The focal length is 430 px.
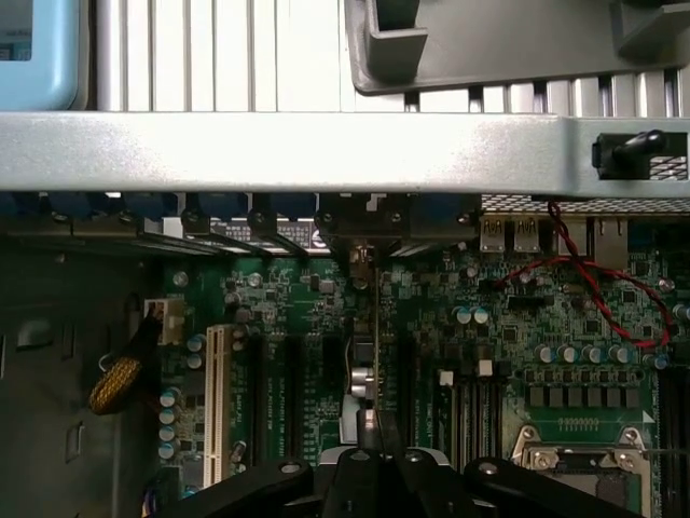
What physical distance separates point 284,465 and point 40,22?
0.26 metres

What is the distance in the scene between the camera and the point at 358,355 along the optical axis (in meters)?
0.17

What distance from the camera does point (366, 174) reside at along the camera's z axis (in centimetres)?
8.6

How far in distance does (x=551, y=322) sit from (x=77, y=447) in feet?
0.78

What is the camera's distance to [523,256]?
0.23 meters

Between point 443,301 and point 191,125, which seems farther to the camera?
point 443,301

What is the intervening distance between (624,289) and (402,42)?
18.1 cm

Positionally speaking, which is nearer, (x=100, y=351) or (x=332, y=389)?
(x=100, y=351)

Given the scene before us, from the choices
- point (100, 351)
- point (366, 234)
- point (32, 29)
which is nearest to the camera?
point (366, 234)

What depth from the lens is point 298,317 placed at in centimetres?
23.6

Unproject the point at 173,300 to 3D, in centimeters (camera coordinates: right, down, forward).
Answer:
(-9.0, 1.9, 22.2)

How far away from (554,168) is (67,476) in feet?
0.67

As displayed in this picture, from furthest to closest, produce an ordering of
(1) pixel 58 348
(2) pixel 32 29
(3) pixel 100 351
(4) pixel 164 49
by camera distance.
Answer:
(4) pixel 164 49 → (2) pixel 32 29 → (3) pixel 100 351 → (1) pixel 58 348

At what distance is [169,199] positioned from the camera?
12.0cm

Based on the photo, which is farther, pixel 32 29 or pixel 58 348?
pixel 32 29

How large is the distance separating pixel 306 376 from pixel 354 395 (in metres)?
0.06

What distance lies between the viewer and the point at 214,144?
8.6cm

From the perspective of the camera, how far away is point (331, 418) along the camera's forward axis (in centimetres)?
23.3

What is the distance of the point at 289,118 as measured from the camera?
8.6 centimetres

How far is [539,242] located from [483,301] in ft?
0.14

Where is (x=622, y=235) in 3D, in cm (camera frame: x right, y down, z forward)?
(13.7, -1.4, 20.7)

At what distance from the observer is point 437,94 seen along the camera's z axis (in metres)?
0.26

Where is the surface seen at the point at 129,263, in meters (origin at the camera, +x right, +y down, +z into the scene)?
(-0.109, 0.000, 0.215)
